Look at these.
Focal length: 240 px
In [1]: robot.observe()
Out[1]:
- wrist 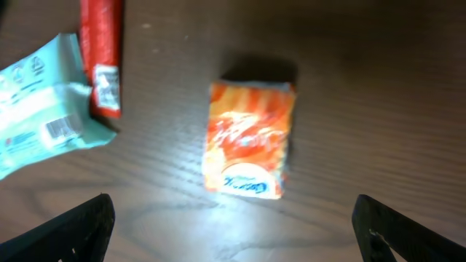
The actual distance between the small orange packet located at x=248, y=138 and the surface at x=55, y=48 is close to 14.4 cm.
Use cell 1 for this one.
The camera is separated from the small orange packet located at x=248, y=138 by 14.5 cm.
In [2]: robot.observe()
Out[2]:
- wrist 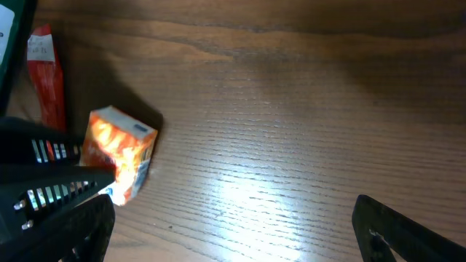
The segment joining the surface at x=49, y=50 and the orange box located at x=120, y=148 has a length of 12.8 cm.
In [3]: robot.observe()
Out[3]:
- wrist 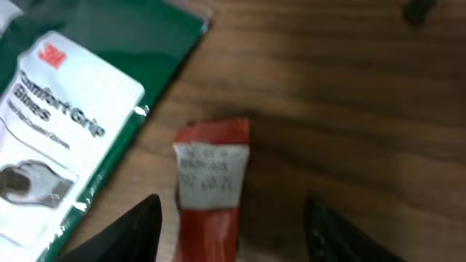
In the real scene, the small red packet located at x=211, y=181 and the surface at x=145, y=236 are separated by 3.2 cm, point to point.
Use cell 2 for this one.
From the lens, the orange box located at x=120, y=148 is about 19.0 cm away.
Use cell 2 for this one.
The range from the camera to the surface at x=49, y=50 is 22.3 cm.
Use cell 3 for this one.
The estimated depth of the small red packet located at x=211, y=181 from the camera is 9.0 cm.
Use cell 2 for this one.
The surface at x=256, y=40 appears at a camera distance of 17.5 cm.
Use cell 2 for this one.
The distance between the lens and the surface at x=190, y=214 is 21.5 cm.
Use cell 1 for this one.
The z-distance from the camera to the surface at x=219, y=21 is 16.0 cm.
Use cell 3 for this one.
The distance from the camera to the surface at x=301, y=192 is 10.1 cm.
